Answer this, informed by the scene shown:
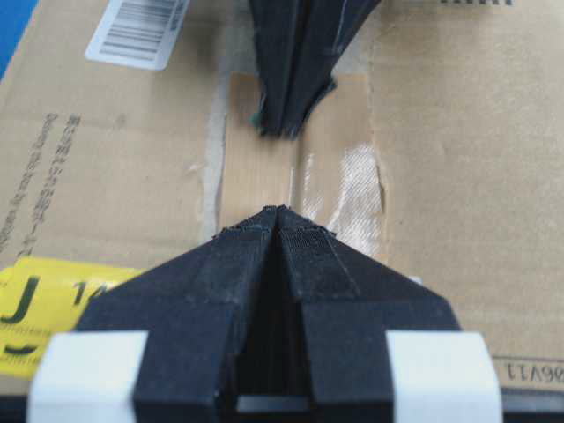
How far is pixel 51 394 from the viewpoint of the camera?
0.061 meters

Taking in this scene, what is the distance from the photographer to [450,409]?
0.061m

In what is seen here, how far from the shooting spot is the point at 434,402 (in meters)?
0.061

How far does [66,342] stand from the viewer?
0.218 feet

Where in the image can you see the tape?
(300, 176)

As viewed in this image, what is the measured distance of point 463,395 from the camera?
0.061 m

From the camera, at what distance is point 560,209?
0.156m
